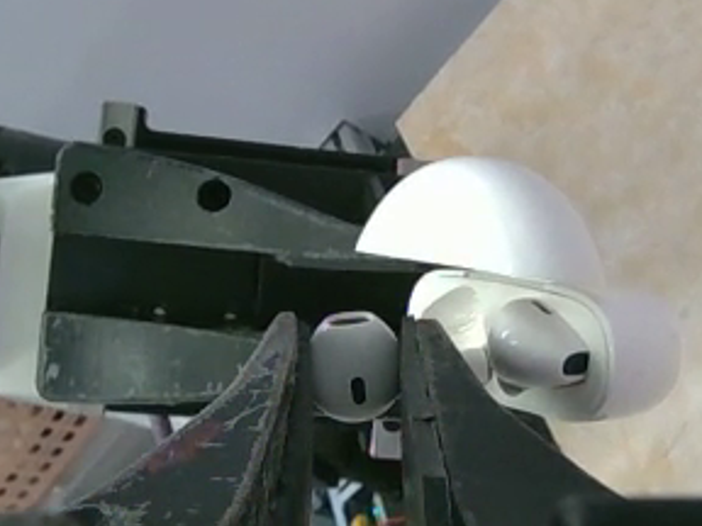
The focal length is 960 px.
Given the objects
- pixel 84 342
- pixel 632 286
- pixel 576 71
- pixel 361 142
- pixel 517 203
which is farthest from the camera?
pixel 361 142

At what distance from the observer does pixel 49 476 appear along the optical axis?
96.7 cm

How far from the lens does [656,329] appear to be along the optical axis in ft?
0.473

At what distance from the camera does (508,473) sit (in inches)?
3.38

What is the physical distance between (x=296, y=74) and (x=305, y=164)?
539 millimetres

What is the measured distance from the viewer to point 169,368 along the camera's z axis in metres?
0.220

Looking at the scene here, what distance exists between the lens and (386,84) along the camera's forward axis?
79.7 cm

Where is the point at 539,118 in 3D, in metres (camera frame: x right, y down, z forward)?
(0.126, -0.097, 0.625)

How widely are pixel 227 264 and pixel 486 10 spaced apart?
59.1 centimetres

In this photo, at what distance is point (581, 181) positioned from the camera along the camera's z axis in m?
0.576

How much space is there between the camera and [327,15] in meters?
0.742

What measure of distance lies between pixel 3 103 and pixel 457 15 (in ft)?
1.182

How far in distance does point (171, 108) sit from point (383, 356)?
2.123 ft

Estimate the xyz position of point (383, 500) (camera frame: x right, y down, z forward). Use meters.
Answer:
(0.021, 0.145, 0.598)

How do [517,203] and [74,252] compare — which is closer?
[517,203]

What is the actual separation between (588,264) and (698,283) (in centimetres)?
37.9

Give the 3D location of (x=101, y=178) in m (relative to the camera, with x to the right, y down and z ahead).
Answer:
(-0.058, -0.020, 0.225)

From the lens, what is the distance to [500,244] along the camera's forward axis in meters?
0.141

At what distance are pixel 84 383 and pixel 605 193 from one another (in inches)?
15.79

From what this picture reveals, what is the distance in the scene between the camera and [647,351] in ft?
0.466

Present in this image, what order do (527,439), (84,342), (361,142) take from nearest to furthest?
(527,439), (84,342), (361,142)

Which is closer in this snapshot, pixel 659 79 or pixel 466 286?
pixel 466 286

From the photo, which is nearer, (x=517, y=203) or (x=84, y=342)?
(x=517, y=203)
